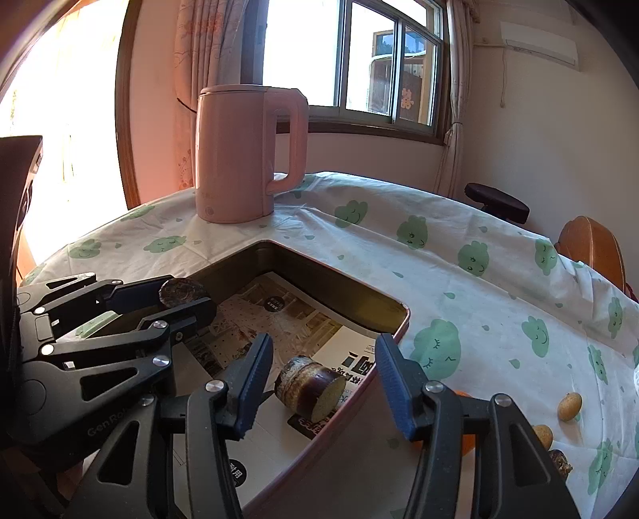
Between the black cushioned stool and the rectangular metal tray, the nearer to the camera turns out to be the rectangular metal tray.
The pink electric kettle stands 196 mm high.
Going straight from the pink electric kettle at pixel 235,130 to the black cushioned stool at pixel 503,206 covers 1877 mm.
